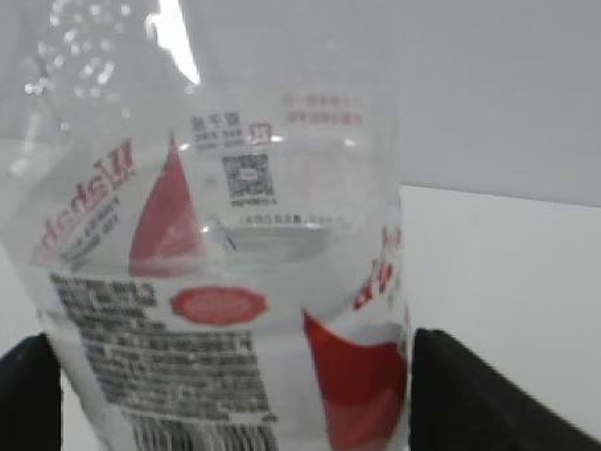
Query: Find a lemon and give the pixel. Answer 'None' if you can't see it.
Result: None
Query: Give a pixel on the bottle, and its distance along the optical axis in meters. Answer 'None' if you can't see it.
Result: (209,343), 0.10 m
